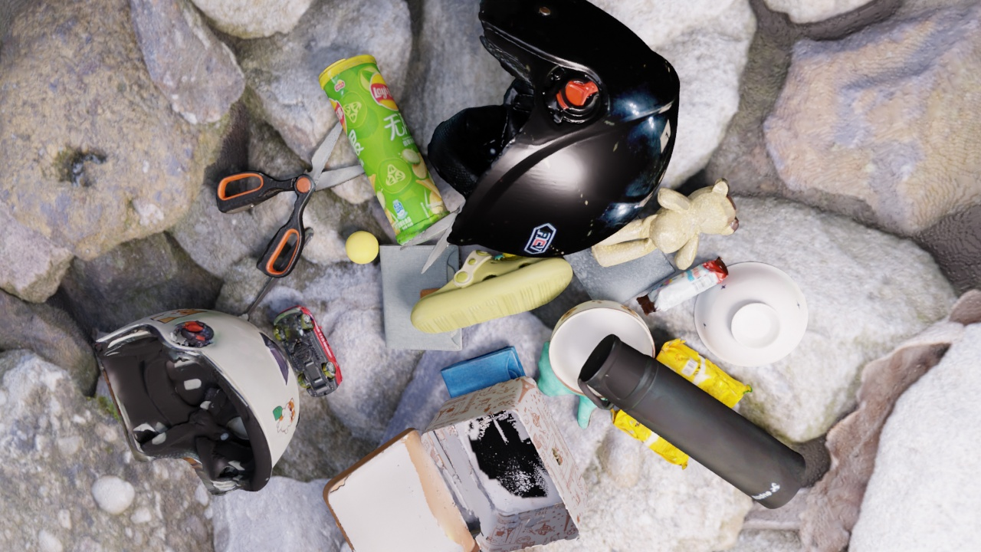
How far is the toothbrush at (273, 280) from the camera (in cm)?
91.4
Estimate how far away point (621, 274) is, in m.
0.79
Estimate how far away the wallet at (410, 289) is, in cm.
85.4
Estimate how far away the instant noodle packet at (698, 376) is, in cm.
79.2
